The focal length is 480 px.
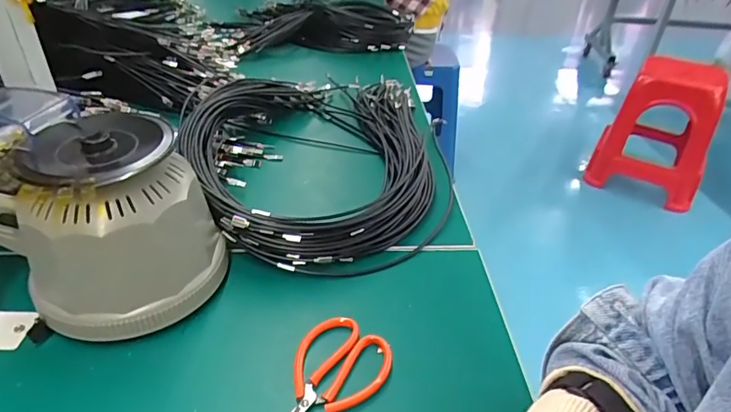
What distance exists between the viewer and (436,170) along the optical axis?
61.6cm

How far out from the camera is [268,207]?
572mm

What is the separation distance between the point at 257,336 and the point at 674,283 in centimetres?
33.5

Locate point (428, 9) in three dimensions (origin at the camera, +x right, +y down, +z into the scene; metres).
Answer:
(0.205, -0.640, 1.568)

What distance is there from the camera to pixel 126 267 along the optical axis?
0.447 metres

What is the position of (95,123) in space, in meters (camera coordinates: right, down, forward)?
(-0.229, -0.070, 0.408)

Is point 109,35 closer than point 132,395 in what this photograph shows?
No

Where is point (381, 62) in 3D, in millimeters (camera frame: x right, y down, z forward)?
(36, -315, 1058)

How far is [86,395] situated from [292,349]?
155mm

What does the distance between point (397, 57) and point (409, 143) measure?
49.2cm

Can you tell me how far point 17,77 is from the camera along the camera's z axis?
1.478 ft

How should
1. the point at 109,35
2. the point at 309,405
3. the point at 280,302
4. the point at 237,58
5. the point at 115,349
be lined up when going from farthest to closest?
1. the point at 237,58
2. the point at 109,35
3. the point at 280,302
4. the point at 115,349
5. the point at 309,405

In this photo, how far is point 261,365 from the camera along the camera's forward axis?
396 millimetres

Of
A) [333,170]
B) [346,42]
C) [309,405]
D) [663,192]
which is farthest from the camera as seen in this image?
[663,192]

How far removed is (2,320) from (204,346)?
0.177m

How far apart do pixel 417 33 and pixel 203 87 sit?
98.7cm

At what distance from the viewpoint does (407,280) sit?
47.2 cm

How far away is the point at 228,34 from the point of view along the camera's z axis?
3.360ft

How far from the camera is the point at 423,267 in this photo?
0.489 metres

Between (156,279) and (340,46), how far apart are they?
0.716 m

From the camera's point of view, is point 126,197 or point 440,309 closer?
point 126,197

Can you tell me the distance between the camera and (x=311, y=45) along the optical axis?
1030mm

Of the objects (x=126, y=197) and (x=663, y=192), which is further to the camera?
(x=663, y=192)
